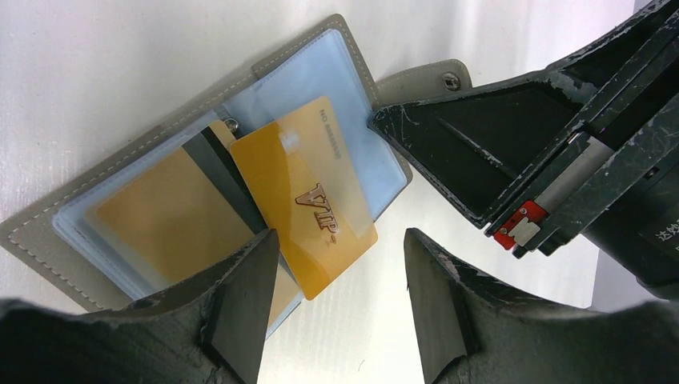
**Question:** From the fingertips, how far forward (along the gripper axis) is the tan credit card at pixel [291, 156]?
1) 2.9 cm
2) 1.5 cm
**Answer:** 1)

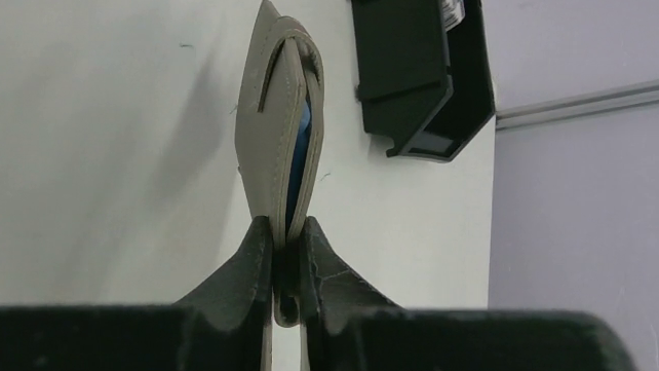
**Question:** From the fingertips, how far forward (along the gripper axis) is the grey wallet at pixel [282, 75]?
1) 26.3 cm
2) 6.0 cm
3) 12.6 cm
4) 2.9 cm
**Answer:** 4)

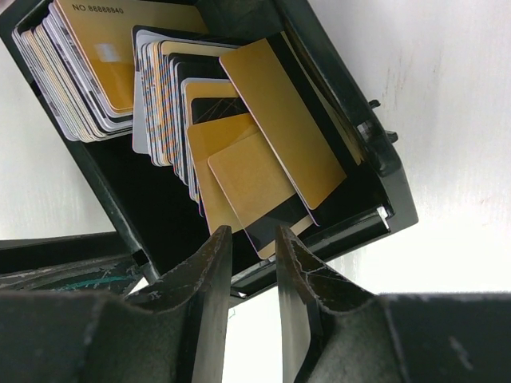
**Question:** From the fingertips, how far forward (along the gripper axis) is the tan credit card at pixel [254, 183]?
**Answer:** 2.2 cm

